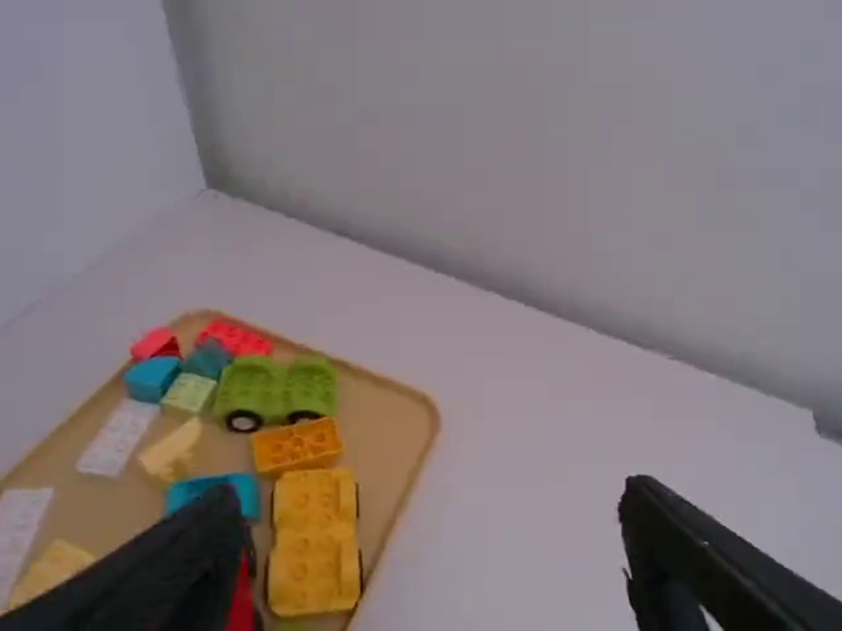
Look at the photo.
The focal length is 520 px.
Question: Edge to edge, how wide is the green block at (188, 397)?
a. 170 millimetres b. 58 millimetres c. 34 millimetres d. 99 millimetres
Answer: c

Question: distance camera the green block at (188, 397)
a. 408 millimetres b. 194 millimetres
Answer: a

